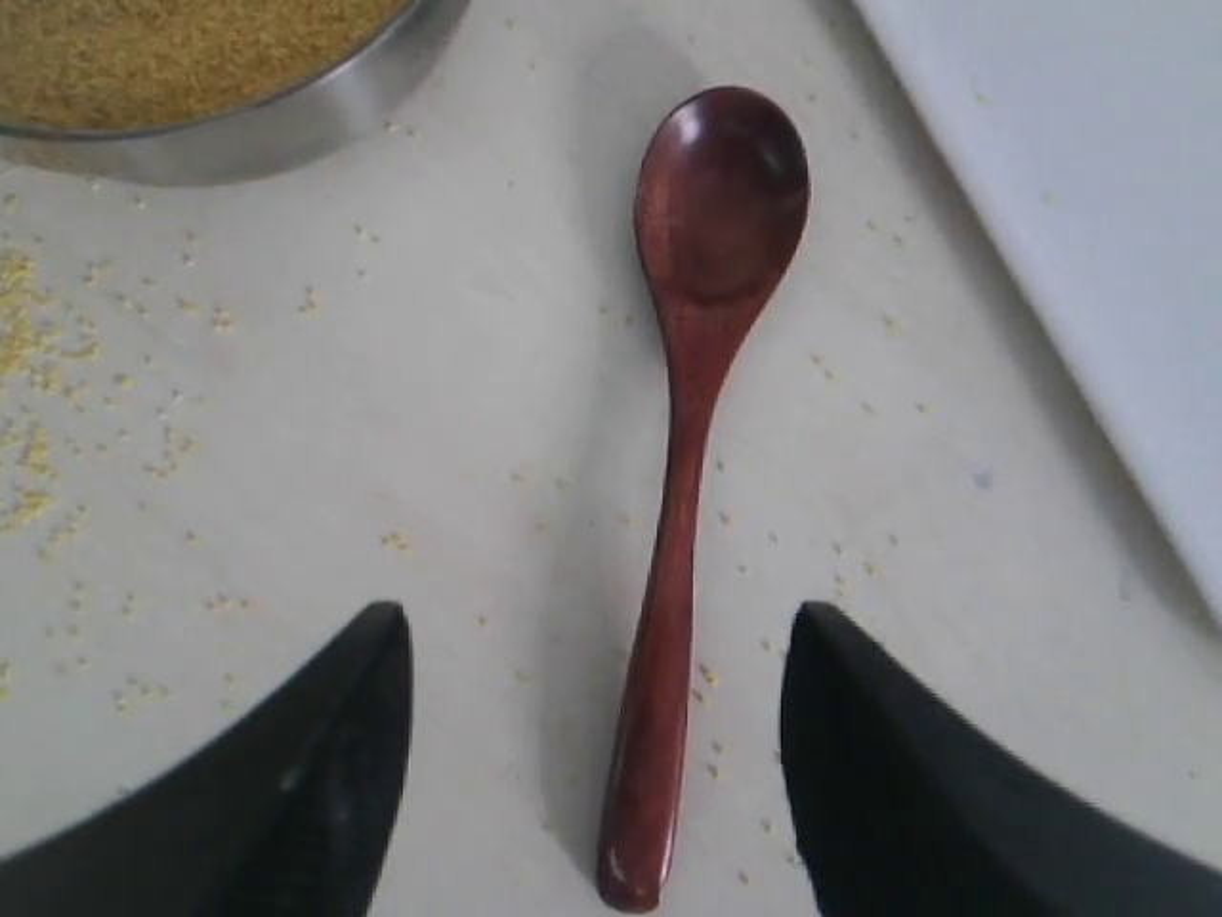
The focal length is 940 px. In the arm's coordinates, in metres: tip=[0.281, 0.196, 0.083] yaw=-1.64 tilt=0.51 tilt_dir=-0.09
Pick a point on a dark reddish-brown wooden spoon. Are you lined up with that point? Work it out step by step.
Dark reddish-brown wooden spoon: pixel (722, 190)
Where the gripper would land: (591, 623)
Gap right in the picture ≈ 0.029 m
Gap up in the picture ≈ 0.102 m
Picture right, in the arm's axes = (cos(yaw), sin(yaw)) = (cos(-1.64), sin(-1.64)) = (-0.069, -0.998)
Picture up, in the arm's axes = (-sin(yaw), cos(yaw)) = (0.998, -0.069)
Move = gap right × picture right + gap up × picture up = 0.029 × (-0.069, -0.998) + 0.102 × (0.998, -0.069) = (0.100, -0.036) m
Goal = tip + move = (0.281, 0.196) + (0.100, -0.036) = (0.381, 0.160) m
Length of the move = √(0.100² + (-0.036)²) = 0.106 m
Lined up (within 0.02 m)? 0.106 ≥ 0.02, so no
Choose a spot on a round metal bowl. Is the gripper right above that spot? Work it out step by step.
Round metal bowl: pixel (298, 125)
Where the gripper would land: (591, 623)
Gap right in the picture ≈ -0.055 m
Gap up in the picture ≈ 0.090 m
Picture right, in the arm's axes = (cos(yaw), sin(yaw)) = (cos(-1.64), sin(-1.64)) = (-0.069, -0.998)
Picture up, in the arm's axes = (-sin(yaw), cos(yaw)) = (0.998, -0.069)
Move = gap right × picture right + gap up × picture up = -0.055 × (-0.069, -0.998) + 0.090 × (0.998, -0.069) = (0.094, 0.049) m
Goal = tip + move = (0.281, 0.196) + (0.094, 0.049) = (0.375, 0.245) m
Length of the move = √(0.094² + 0.049²) = 0.106 m
Lined up (within 0.02 m)? 0.106 ≥ 0.02, so no
